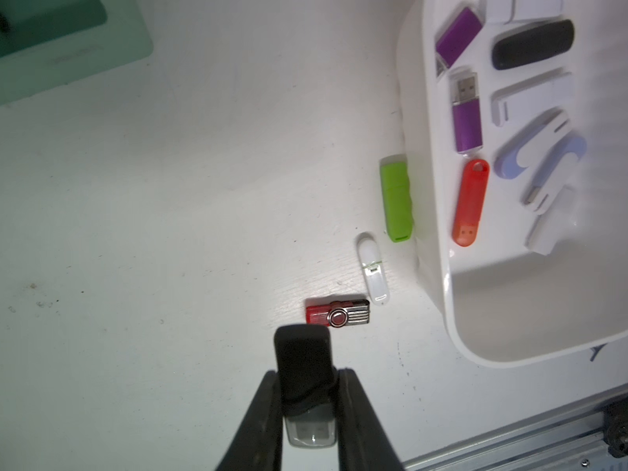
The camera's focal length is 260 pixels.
the black usb flash drive seen at x=303, y=358 distance to camera:
83mm
distance camera to the surface at x=172, y=342:
229mm
true distance the black usb flash drive seen at x=303, y=358 to the surface at x=199, y=229:
153mm
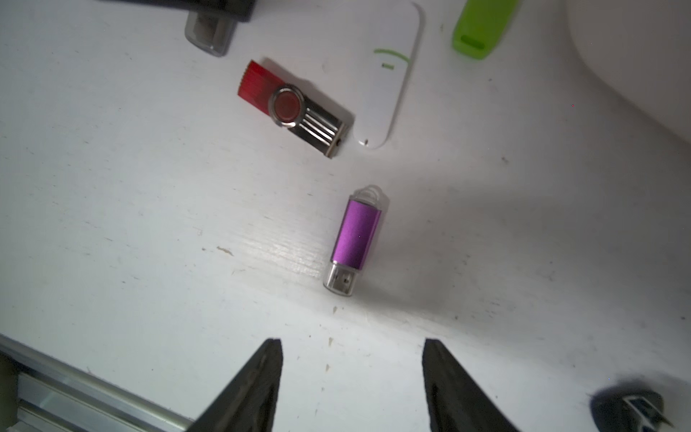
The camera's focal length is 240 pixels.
the surface at x=279, y=273 distance to camera:
133mm
distance camera to the red swivel drive seen at x=290, y=108:
112mm
true distance the purple drive seen at x=357, y=233 to the red swivel drive seen at x=290, y=108:
63mm
